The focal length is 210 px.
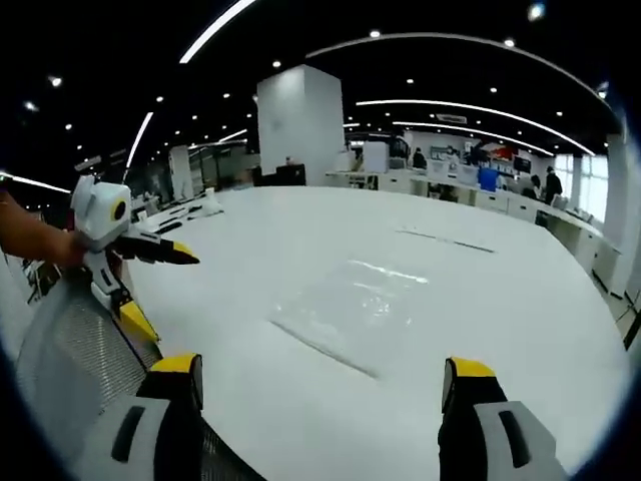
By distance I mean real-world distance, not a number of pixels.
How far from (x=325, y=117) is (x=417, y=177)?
1626mm

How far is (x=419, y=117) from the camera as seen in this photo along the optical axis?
4.590 metres

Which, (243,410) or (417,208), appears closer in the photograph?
(243,410)

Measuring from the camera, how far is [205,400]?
15.2 centimetres

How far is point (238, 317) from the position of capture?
0.273 metres

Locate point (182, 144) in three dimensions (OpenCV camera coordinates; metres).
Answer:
(-4.007, -3.243, 4.507)

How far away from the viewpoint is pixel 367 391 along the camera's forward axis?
0.169 metres

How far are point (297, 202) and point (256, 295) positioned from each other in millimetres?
674

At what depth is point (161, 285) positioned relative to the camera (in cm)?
34.6

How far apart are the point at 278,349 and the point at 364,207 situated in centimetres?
68.0

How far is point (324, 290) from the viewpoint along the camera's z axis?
0.325m

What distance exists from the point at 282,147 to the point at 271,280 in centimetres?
292.8

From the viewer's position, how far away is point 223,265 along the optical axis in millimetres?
416

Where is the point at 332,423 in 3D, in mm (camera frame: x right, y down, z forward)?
(9, 144, 141)

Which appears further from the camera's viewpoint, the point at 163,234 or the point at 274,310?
the point at 163,234

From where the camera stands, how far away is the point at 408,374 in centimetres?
18.0

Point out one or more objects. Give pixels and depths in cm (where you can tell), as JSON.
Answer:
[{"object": "white bench", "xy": [501, 301], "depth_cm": 25.3}, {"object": "clear resealable bag", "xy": [347, 311]}]

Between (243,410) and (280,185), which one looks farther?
(280,185)
